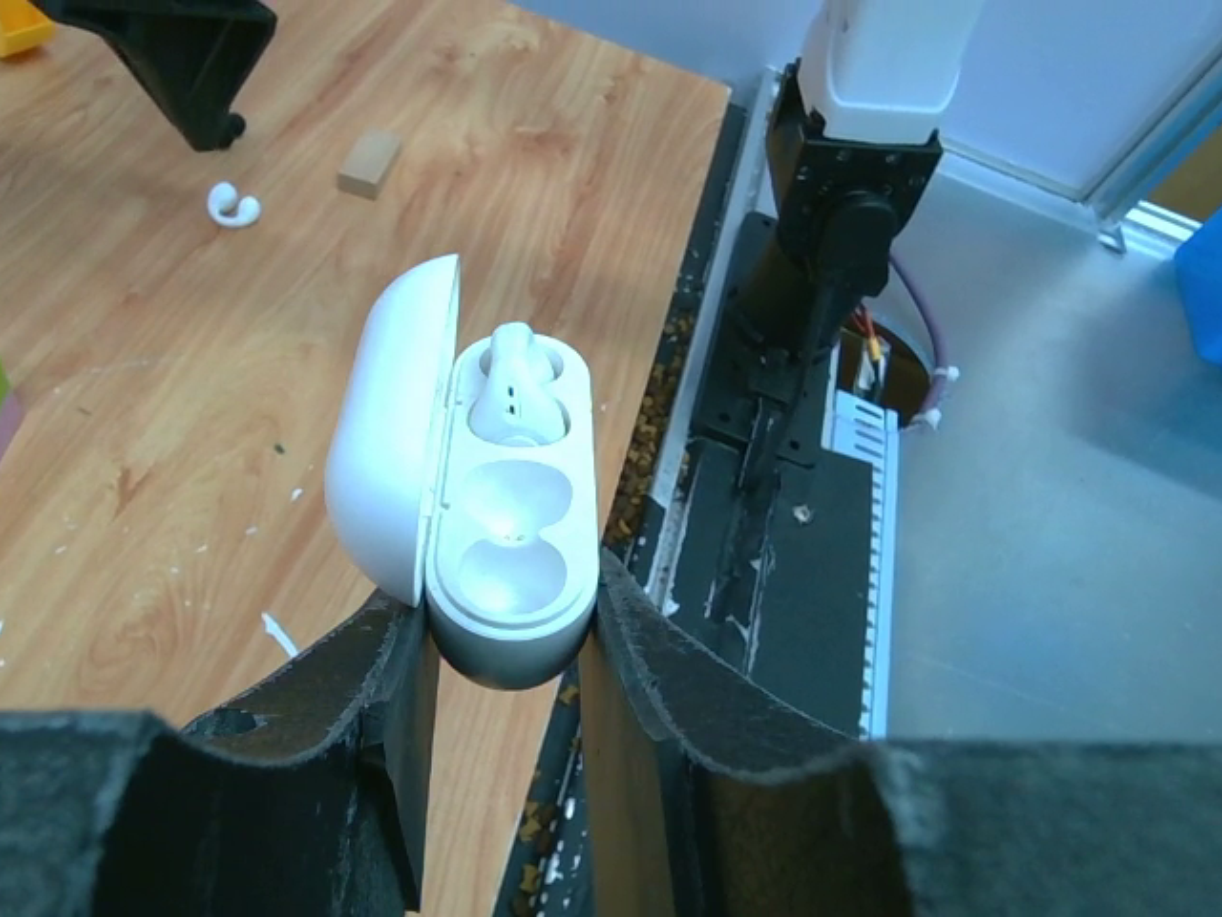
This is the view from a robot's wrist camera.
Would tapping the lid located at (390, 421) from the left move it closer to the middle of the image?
yes
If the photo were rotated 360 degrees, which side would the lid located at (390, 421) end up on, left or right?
left
